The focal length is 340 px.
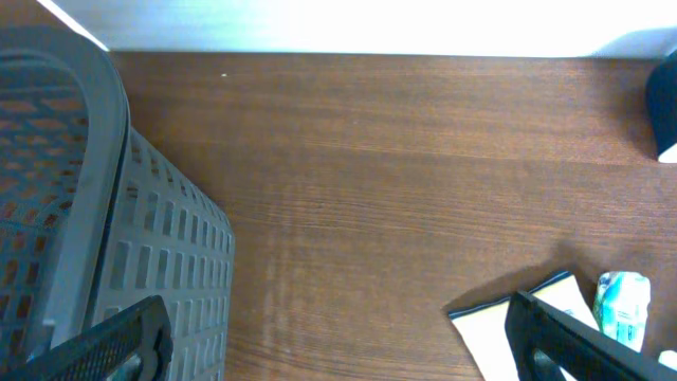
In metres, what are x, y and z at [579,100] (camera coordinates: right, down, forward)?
(0.311, -0.119, 0.442)

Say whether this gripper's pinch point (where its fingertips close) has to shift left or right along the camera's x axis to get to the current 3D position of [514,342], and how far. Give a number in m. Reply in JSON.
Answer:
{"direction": "right", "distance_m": 0.047}

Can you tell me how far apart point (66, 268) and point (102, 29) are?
0.503m

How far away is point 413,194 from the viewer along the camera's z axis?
1.417ft

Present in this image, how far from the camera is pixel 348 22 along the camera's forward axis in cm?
44.4

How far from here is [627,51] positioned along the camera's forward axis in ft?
1.437

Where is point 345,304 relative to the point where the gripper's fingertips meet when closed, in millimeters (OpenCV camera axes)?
(7, 99, 309)

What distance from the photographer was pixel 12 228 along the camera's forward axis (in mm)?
371

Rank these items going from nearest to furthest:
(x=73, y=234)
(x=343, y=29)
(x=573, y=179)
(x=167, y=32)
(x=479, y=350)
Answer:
(x=73, y=234) < (x=479, y=350) < (x=573, y=179) < (x=343, y=29) < (x=167, y=32)

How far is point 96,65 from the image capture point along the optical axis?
18.8cm

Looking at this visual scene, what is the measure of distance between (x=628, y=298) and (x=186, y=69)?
621 millimetres

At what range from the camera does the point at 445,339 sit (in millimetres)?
382

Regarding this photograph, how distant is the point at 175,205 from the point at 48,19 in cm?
54.8

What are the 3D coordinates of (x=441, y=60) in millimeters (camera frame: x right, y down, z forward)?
(142, -183, 479)

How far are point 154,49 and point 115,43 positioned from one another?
6.2 cm

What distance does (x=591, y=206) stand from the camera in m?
0.405

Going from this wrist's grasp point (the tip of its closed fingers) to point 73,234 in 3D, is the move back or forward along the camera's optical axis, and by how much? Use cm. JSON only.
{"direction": "forward", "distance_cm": 6.5}

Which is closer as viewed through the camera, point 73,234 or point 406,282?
point 73,234

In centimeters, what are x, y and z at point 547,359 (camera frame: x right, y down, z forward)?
(4.7, 3.8, 7.7)

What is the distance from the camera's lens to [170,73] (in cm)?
52.2

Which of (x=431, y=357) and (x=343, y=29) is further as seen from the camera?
(x=343, y=29)

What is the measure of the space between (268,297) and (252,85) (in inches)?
11.78

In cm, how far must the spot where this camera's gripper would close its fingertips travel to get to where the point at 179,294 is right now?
22.1

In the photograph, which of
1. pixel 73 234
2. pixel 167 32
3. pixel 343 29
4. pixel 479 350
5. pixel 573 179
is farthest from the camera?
pixel 167 32

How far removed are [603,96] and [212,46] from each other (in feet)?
1.801

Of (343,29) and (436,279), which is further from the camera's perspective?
(343,29)

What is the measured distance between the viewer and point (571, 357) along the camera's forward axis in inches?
2.68
